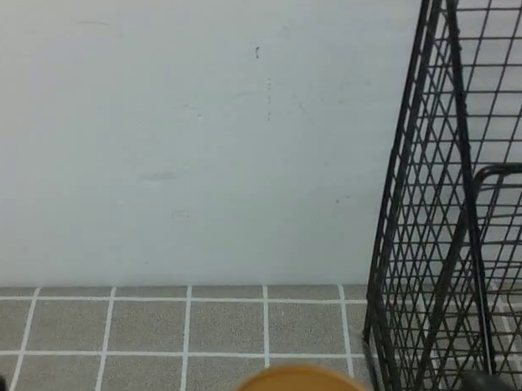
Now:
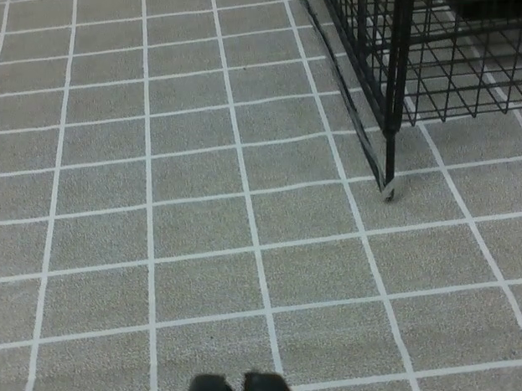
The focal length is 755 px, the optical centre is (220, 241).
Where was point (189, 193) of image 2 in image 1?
out of view
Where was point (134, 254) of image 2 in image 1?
out of view
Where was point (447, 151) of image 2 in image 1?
out of view
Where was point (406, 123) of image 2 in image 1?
out of view
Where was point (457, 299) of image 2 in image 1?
out of view
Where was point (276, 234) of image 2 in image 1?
out of view
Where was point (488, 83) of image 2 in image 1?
out of view
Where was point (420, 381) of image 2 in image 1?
out of view
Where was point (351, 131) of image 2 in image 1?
out of view
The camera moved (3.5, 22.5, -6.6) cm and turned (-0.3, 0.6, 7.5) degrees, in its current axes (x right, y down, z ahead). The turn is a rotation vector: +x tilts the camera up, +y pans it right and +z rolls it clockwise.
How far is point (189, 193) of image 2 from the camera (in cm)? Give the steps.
Match in image 1: out of view, so can't triangulate
Depth by eye ≈ 38.0 cm
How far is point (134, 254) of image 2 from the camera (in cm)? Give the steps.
Match in image 1: out of view, so can't triangulate
Depth by eye ≈ 35.2 cm
